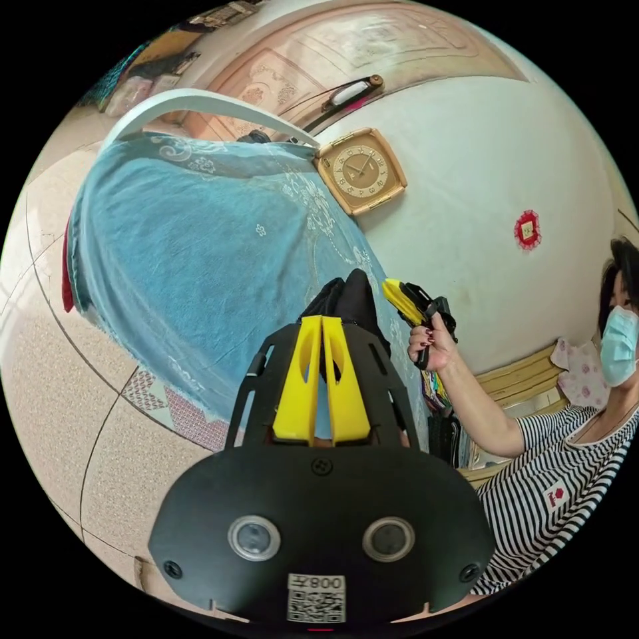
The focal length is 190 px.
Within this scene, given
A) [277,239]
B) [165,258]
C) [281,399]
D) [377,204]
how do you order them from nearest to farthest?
[281,399], [165,258], [277,239], [377,204]

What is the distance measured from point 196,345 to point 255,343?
7.4 cm

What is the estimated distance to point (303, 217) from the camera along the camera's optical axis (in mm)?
450

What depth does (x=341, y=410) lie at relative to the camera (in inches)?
2.71

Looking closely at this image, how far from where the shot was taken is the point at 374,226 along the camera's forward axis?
97.2 centimetres

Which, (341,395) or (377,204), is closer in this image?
(341,395)

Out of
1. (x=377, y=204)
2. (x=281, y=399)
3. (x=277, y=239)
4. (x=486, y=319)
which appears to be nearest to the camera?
(x=281, y=399)

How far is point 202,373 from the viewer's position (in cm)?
16.3

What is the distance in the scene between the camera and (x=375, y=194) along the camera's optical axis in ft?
2.64

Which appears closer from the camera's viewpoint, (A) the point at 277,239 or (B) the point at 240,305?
(B) the point at 240,305

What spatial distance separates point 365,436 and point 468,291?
1.48 meters

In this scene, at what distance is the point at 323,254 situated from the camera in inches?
18.87

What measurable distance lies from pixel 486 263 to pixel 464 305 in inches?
13.94

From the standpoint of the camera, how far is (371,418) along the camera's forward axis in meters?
0.07

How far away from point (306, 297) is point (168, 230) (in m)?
0.25

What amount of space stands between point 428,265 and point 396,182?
555 millimetres

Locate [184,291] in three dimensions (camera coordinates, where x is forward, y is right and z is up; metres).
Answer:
(0.158, -0.142, 0.035)

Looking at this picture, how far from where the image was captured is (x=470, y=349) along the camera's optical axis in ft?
4.65

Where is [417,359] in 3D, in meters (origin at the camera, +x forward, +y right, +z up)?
(0.337, 0.184, -0.065)

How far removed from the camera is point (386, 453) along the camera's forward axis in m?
0.05

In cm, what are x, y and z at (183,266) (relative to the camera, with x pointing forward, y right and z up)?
(16.0, -15.0, 6.3)

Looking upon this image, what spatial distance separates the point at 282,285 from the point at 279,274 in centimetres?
2.0

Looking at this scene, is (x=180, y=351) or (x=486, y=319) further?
(x=486, y=319)
